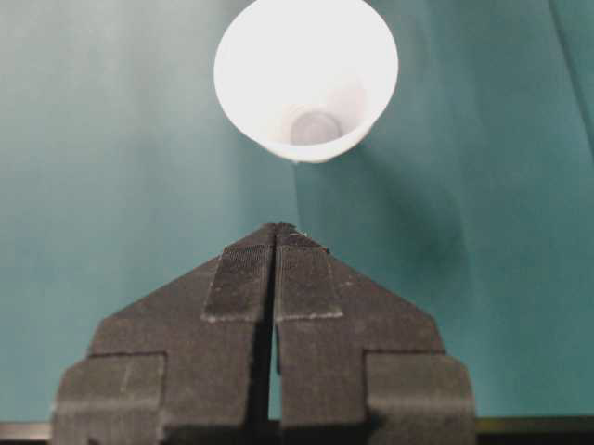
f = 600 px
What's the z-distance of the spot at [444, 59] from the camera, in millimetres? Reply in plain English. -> The camera sees the spot at [444, 59] at a depth of 331 millimetres.
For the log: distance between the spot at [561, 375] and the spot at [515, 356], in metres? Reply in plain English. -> In the real scene, the spot at [561, 375] and the spot at [515, 356] are separated by 0.022 metres, point to point.
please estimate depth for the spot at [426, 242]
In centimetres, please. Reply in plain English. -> The distance between the lens and the spot at [426, 242] is 30.8 centimetres.
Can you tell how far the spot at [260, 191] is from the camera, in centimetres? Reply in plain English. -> Seen from the camera, the spot at [260, 191] lies at a depth of 32.7 centimetres.
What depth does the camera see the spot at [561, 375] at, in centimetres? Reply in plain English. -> The depth of the spot at [561, 375] is 28.4 centimetres.
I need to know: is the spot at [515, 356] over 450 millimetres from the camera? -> no
